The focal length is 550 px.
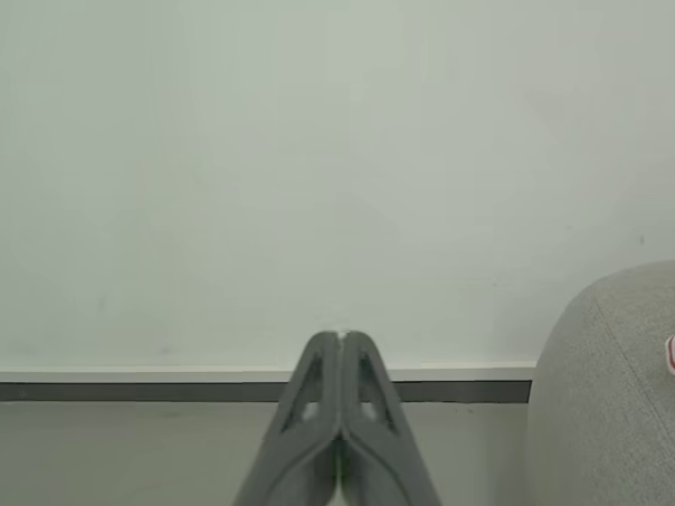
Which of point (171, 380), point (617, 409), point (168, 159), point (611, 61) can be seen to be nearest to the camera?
point (617, 409)

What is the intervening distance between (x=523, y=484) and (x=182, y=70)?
0.66 meters

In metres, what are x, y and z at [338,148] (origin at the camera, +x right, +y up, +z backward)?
(0.000, 0.127, -0.683)

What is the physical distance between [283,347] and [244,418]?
0.447 ft

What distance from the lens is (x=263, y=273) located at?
768 mm

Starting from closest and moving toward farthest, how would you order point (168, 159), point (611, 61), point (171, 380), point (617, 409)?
1. point (617, 409)
2. point (611, 61)
3. point (168, 159)
4. point (171, 380)

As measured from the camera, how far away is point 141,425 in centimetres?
85.0

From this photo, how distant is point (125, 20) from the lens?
0.66 meters

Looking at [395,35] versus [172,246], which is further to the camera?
[172,246]

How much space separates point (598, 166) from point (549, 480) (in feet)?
1.27

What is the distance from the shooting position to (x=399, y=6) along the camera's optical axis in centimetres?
61.3

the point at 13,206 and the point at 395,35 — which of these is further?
the point at 13,206

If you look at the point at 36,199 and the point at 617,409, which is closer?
the point at 617,409

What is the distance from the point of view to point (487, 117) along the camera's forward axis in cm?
64.3

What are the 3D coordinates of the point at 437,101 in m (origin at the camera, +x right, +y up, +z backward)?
(0.114, 0.173, -0.645)

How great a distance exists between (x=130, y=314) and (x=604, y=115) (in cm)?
69.6

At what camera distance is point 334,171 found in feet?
2.28

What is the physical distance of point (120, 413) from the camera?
87.7 cm

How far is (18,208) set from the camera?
78.4cm

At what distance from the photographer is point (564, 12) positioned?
590 millimetres

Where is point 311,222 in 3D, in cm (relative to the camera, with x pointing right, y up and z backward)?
(-3.6, 3.9, -72.8)

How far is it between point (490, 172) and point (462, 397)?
33.9 cm

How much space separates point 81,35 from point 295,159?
0.952ft
